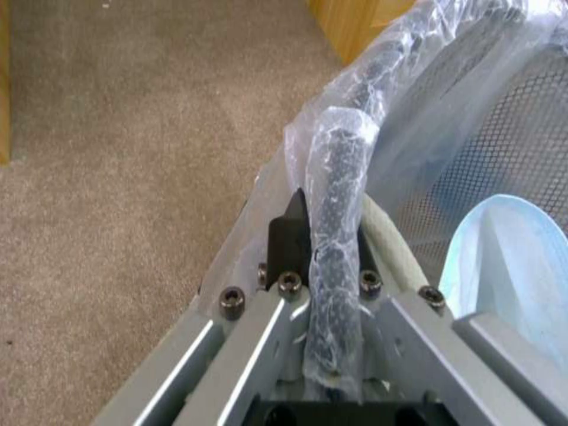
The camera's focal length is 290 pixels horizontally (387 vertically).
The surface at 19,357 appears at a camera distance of 0.323 m.
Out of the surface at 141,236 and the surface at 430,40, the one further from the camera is the surface at 141,236.
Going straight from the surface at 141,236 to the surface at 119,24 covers 0.358 m.
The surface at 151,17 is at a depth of 0.588 m.
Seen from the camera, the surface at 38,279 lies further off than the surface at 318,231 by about 0.259 m.
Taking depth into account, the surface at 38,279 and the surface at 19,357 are 0.070 m apart.
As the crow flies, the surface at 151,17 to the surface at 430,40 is 0.630 m.
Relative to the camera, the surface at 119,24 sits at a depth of 0.560 m.
